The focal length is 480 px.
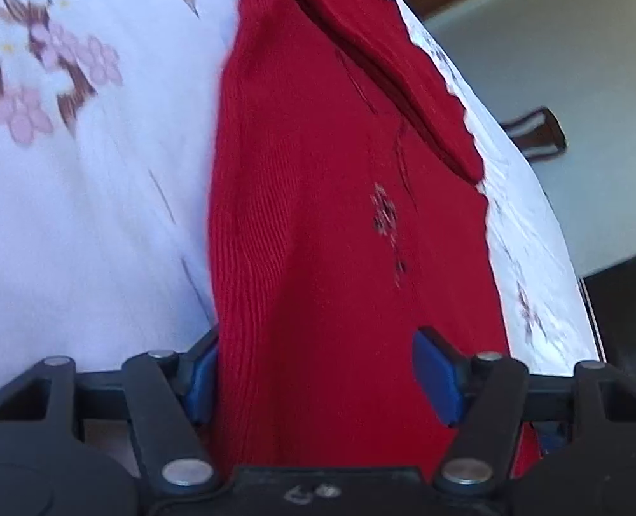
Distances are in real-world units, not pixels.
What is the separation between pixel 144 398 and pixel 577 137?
2935 mm

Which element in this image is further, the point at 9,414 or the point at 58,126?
the point at 58,126

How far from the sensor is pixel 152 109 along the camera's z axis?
0.160m

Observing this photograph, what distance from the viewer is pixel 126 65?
154mm

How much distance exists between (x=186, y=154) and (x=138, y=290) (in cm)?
6.0

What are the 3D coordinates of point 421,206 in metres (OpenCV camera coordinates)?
(0.075, -0.037, 0.335)

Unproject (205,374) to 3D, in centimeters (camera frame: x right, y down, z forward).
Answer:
(-2.8, 2.9, 11.2)

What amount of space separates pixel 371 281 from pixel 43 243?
0.523 ft

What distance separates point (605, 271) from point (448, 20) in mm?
2442

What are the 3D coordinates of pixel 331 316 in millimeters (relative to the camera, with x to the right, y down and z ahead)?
(5, 24, 191)

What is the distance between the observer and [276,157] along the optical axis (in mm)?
206

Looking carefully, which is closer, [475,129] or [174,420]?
[174,420]

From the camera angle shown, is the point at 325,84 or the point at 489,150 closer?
the point at 325,84

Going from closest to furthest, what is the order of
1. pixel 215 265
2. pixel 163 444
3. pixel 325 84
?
pixel 163 444 → pixel 215 265 → pixel 325 84

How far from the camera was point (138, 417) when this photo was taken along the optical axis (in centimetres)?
7.7

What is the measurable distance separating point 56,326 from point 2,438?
4.9 cm

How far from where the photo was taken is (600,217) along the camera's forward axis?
223.4 cm

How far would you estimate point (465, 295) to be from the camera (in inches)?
13.45

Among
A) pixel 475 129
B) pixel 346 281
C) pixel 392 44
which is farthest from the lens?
pixel 475 129

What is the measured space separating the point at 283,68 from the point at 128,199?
142 mm

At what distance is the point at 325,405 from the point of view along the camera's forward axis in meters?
0.168

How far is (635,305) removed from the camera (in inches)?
69.84

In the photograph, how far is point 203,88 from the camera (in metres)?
0.188
